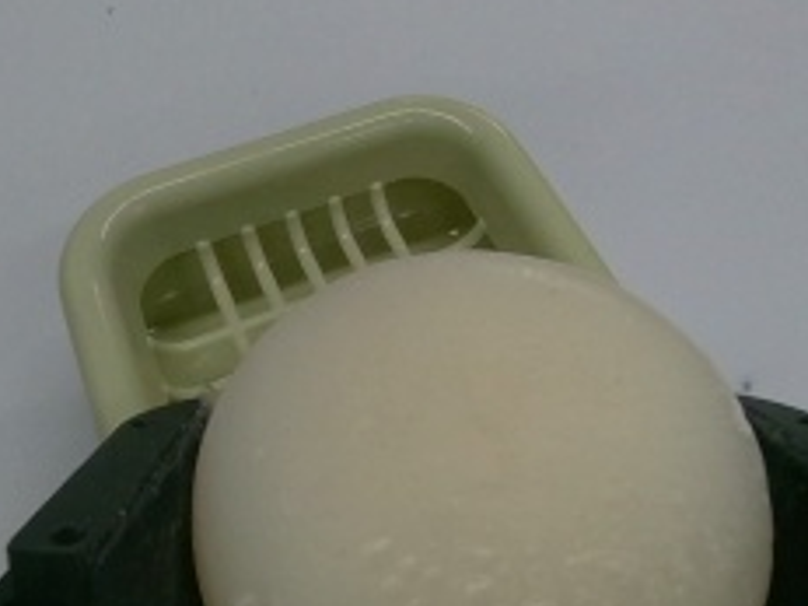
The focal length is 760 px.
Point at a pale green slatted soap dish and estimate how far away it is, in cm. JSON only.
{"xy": [215, 239], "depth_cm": 14.0}
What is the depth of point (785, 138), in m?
0.181
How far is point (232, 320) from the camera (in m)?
0.139
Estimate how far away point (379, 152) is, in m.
0.142
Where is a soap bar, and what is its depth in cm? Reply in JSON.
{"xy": [484, 499], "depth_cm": 7.4}
